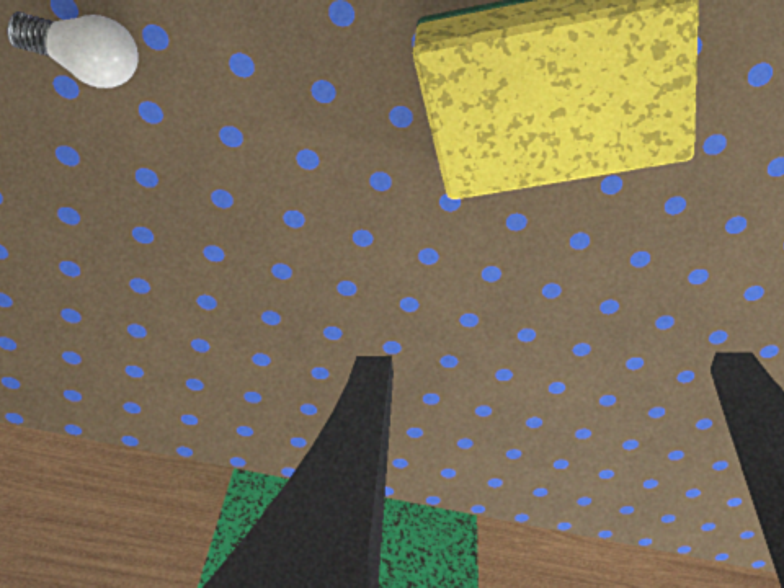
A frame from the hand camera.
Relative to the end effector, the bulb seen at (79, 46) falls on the left.
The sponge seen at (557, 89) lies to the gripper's right.
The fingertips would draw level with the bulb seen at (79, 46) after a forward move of 0.124 m.
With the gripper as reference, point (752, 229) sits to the right.
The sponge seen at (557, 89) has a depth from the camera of 0.219 m.
